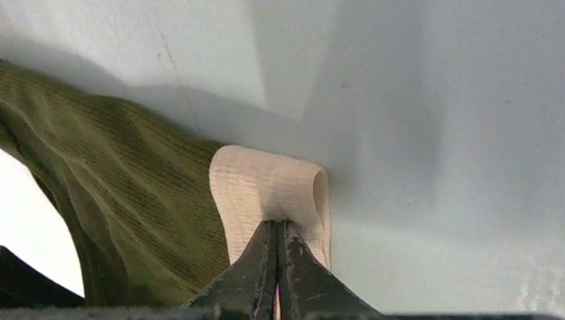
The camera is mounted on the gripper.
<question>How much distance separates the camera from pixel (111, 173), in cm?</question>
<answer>20 cm</answer>
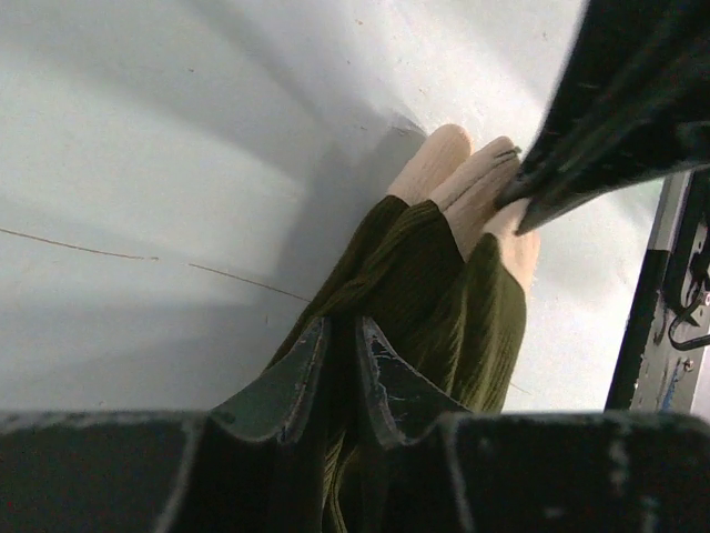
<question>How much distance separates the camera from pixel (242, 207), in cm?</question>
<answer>13 cm</answer>
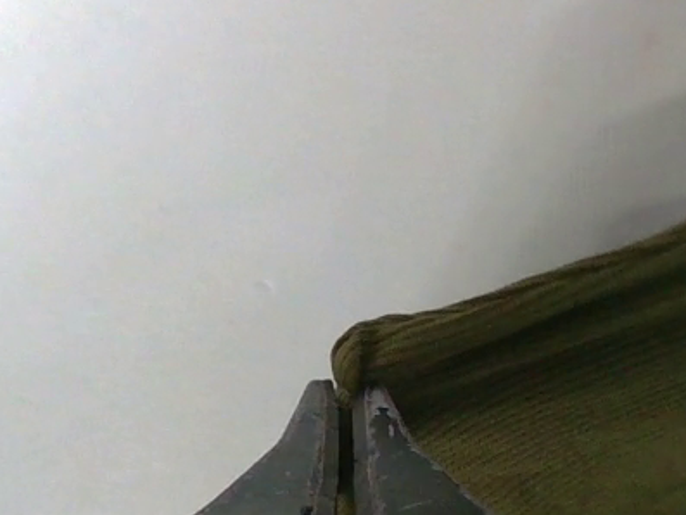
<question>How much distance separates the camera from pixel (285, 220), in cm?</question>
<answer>21 cm</answer>
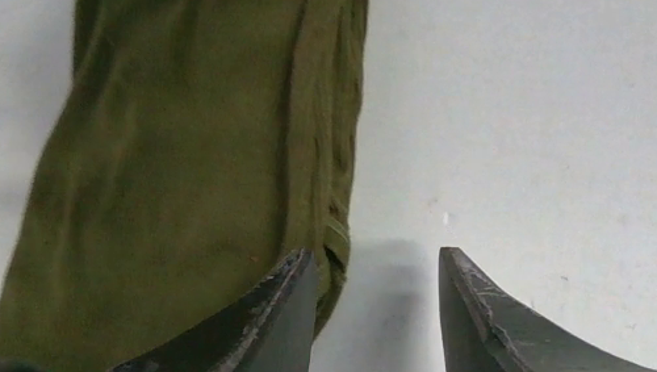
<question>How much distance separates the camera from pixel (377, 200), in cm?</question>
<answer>18 cm</answer>
